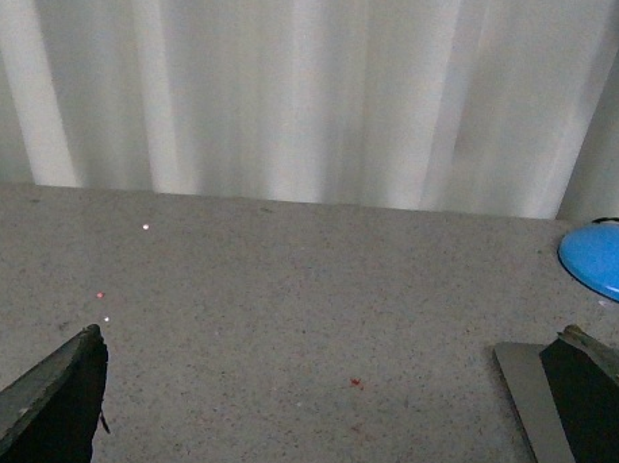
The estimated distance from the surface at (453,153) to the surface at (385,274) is 19.4 cm.
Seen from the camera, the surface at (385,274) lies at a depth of 54.3 cm.
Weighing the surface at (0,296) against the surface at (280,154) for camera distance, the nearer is the surface at (0,296).
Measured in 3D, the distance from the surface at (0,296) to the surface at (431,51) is 48.1 cm.
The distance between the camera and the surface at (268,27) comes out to 55.9 cm.
